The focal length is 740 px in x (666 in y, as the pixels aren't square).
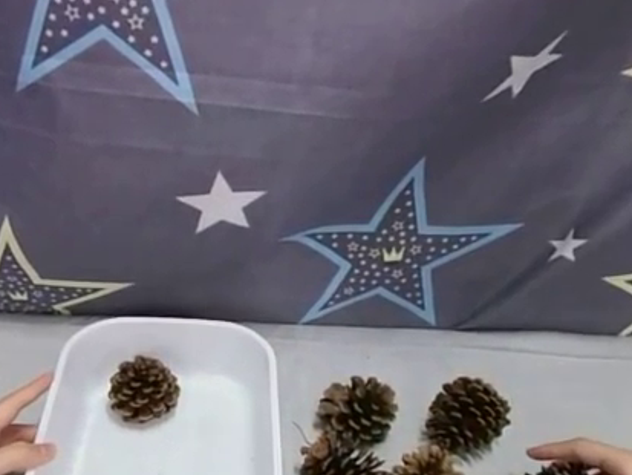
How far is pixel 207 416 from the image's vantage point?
567mm

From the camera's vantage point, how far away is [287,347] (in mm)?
664

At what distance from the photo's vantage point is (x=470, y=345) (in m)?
0.697

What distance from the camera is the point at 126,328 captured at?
578mm

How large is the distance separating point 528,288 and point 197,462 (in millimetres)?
340

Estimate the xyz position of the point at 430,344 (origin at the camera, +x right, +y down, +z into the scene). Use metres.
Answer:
(0.105, 0.111, 0.693)

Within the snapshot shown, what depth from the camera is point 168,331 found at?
1.938 ft

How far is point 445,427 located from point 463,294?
0.542 ft

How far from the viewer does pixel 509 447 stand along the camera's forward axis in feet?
1.937

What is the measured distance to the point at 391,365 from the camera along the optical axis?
0.665m

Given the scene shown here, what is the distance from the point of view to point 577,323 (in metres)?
0.716

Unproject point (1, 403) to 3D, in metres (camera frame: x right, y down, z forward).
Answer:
(-0.213, 0.124, 0.472)

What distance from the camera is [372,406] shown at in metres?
0.554

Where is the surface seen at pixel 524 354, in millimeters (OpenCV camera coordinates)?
(187, 119, 687)
